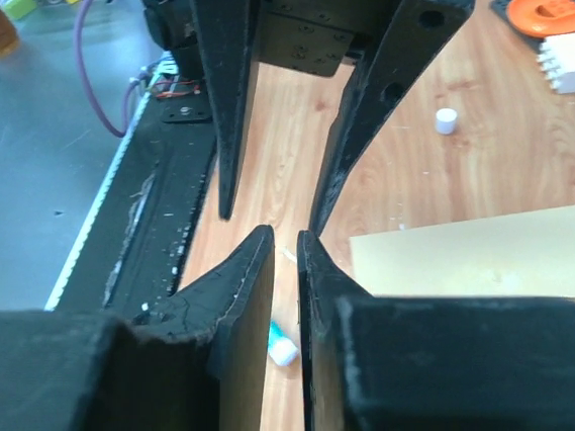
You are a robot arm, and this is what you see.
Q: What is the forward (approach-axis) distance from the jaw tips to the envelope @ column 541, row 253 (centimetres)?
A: 11.3 centimetres in the pointing direction.
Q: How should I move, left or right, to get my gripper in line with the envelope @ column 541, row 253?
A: From what I can see, right.
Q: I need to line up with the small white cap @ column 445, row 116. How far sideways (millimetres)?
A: About 158 millimetres to the right.
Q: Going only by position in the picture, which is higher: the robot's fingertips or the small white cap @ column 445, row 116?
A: In the picture, the small white cap @ column 445, row 116 appears higher than the robot's fingertips.
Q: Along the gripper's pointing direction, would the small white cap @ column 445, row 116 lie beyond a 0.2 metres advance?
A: Yes
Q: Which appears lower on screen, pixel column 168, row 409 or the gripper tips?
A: Pixel column 168, row 409 is lower in the photo.
